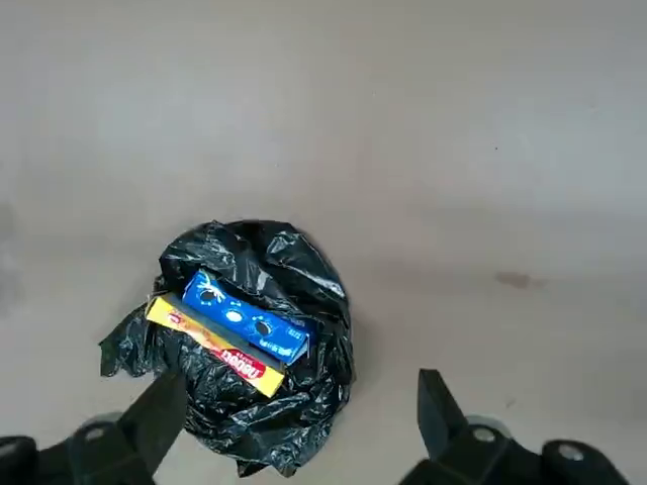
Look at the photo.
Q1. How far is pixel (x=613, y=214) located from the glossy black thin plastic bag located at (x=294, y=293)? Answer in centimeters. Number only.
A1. 46.2

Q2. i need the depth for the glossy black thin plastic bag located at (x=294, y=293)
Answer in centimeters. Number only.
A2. 52.2

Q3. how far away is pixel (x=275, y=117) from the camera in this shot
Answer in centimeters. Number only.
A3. 53.9

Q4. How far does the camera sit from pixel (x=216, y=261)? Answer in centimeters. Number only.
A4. 47.6

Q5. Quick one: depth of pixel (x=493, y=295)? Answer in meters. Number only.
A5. 0.582

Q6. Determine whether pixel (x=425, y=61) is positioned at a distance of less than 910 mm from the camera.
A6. Yes

